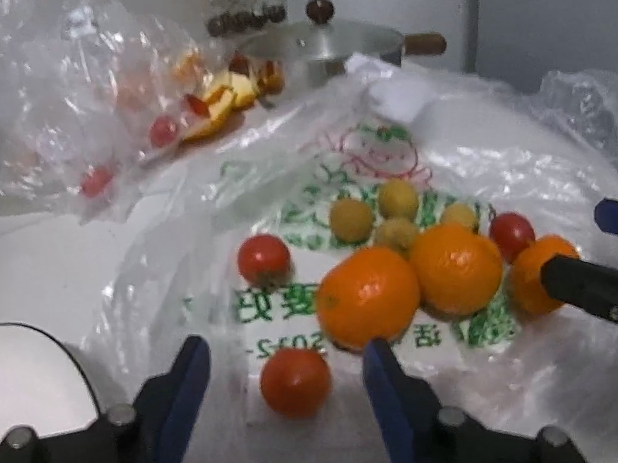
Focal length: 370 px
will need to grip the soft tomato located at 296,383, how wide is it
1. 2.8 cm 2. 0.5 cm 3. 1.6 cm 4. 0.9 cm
1
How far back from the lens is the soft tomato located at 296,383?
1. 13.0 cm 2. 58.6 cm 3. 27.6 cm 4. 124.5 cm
1
